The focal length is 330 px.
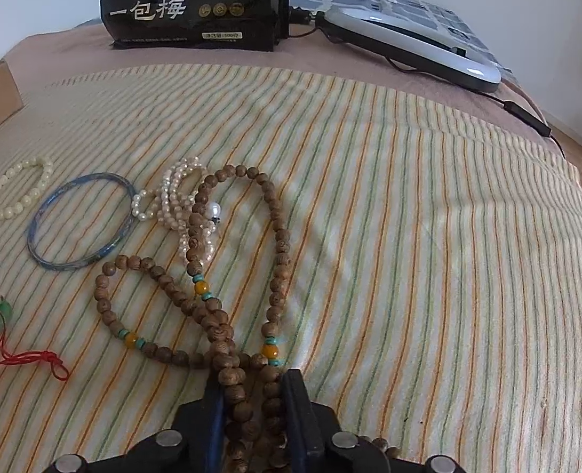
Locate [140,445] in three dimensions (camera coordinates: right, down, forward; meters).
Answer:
(-0.036, 0.050, 0.062)

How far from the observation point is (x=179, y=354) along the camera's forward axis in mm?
117

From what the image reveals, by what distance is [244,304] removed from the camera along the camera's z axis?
5.25 inches

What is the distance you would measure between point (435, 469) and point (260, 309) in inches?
3.61

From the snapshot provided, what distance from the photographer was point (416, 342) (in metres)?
0.129

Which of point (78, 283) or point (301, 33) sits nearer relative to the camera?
point (78, 283)

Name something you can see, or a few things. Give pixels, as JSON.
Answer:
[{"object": "wooden bead necklace", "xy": [225, 294]}]

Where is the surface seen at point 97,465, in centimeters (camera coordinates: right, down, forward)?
(-4.7, 5.5, 5.5)

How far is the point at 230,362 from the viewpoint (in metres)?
0.104

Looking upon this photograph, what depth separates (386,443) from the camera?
0.102m

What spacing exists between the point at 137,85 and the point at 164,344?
24.9 centimetres

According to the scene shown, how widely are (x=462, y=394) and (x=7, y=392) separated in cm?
20.5

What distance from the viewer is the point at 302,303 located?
135mm

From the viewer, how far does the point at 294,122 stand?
215mm

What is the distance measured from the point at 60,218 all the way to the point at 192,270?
9.6cm

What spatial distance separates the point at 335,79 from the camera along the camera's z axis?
0.269 m

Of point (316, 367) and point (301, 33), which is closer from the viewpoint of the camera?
point (316, 367)
